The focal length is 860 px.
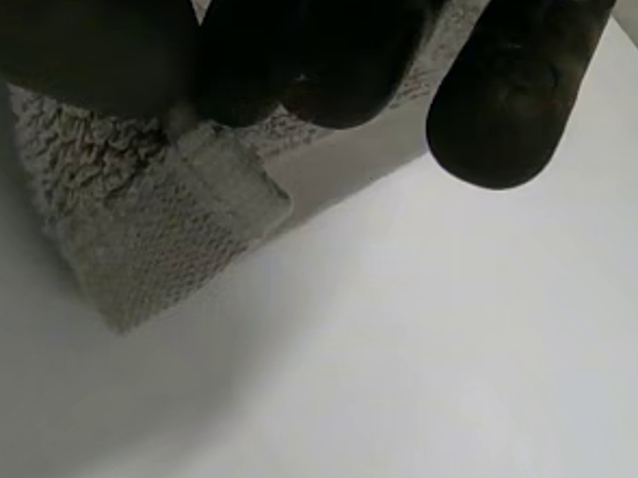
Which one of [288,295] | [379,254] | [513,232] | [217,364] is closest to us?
[217,364]

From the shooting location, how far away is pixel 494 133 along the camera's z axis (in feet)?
0.36

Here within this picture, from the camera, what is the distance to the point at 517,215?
32.0 cm

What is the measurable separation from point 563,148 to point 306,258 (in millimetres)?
217

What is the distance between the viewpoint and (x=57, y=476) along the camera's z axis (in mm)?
136

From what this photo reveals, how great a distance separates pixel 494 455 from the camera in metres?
0.23

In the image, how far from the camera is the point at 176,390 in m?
0.16

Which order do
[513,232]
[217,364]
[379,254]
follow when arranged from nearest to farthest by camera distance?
[217,364] → [379,254] → [513,232]

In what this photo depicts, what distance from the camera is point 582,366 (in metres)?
0.29

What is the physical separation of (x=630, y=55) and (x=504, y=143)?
540 millimetres

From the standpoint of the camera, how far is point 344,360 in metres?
0.21

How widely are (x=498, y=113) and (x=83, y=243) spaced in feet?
0.26

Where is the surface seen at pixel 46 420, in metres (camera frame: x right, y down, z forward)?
(-0.045, 0.030, 0.140)

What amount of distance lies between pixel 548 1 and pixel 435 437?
130 mm

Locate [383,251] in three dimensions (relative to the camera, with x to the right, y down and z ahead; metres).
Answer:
(0.018, 0.003, 0.244)

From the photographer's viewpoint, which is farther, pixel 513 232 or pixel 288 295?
pixel 513 232

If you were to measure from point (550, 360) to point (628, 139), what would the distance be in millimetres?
239

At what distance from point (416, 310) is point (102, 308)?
106 millimetres

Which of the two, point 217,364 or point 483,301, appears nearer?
point 217,364

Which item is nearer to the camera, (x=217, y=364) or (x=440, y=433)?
(x=217, y=364)

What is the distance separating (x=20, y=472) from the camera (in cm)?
13.2

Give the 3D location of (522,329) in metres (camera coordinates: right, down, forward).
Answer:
(0.062, 0.028, 0.276)

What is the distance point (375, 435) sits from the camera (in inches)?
7.86
